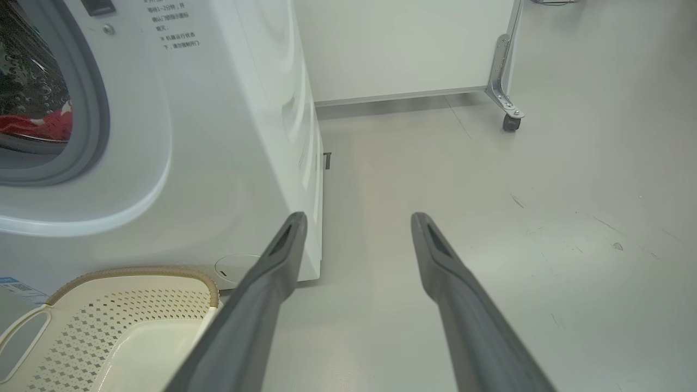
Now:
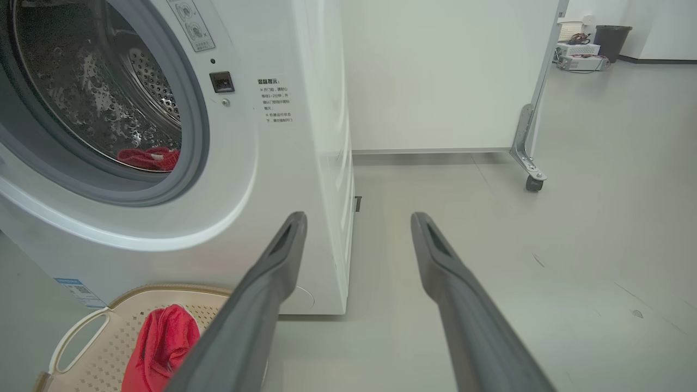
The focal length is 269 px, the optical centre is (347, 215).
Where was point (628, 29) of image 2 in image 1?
out of view
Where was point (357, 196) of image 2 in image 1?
[326, 152]
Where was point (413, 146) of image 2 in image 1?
[382, 92]
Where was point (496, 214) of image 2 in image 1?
[473, 158]
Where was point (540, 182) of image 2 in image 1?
[517, 120]
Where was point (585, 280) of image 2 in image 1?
[565, 219]
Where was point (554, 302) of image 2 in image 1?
[534, 244]
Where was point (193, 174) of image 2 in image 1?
[97, 136]
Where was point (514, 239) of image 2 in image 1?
[493, 183]
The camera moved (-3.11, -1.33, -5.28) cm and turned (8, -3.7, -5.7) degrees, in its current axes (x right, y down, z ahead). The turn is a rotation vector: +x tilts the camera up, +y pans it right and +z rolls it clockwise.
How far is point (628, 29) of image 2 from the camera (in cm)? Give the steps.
Same point in image 1: out of view, so can't triangulate
Depth ~ 193.0 cm
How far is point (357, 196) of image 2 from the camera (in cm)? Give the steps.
Same point in image 1: (326, 152)
Lens distortion: small
Corrected for the turn = (326, 152) rotated by (-8, 3.7, 5.7) degrees = (348, 190)
Disparity in x = 348 - 357 = -9 px, too small to triangulate
Depth ~ 87.5 cm
